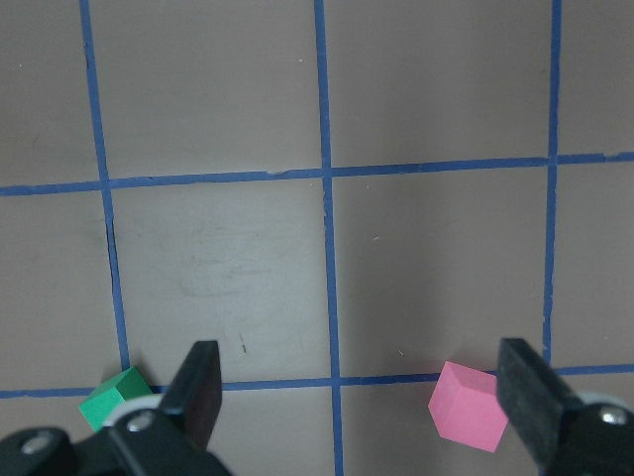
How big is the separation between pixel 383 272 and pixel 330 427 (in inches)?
7.62

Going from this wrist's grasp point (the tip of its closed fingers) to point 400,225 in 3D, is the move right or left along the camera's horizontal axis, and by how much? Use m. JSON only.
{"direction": "right", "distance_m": 0.070}

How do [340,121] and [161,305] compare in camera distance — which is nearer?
[340,121]

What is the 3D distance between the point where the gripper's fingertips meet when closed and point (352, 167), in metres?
0.345

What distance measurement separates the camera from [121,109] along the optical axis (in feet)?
1.563

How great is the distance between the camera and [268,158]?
484 mm

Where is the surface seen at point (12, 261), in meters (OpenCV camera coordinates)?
(-0.341, 0.027, 0.503)

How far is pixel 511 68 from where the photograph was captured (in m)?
0.468

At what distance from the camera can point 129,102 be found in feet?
1.559

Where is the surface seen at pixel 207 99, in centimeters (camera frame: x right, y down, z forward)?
(-12.0, -14.0, 47.5)

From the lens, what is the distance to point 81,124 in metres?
0.479

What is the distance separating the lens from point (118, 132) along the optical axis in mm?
480

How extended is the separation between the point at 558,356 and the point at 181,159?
1.529ft

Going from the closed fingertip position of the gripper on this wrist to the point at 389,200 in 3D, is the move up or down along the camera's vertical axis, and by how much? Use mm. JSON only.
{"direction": "up", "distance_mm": 76}

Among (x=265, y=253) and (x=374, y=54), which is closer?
(x=374, y=54)

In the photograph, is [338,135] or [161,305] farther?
[161,305]

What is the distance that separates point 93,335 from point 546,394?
51.7 centimetres

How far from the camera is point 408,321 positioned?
51.3 cm

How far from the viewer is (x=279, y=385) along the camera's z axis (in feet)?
1.726

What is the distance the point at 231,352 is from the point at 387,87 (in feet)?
1.089

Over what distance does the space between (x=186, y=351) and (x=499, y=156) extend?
401 millimetres

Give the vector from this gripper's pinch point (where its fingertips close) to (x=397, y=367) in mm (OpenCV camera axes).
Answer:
(71, 109, 363)

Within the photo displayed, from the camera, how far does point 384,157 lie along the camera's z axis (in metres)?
0.483

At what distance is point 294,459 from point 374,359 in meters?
0.155

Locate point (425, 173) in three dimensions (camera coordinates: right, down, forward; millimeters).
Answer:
(106, -66, 486)
